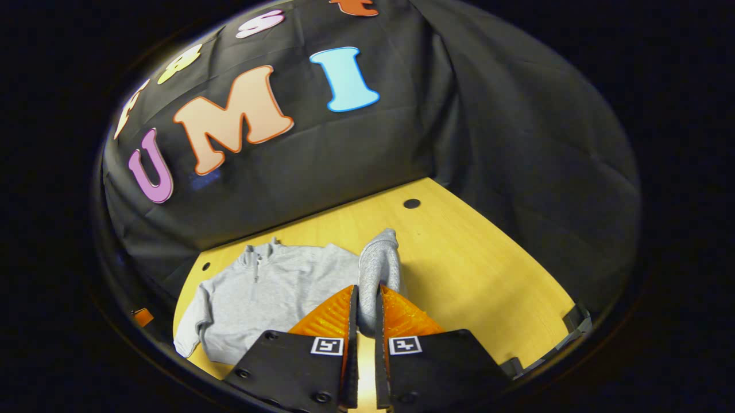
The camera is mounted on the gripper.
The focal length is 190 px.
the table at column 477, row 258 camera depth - 0.335 m
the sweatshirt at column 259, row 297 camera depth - 0.333 m
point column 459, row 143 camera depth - 0.639 m
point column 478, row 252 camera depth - 0.348 m
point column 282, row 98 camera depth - 0.409 m
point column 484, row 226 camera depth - 0.407 m
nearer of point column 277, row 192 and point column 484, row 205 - point column 277, row 192
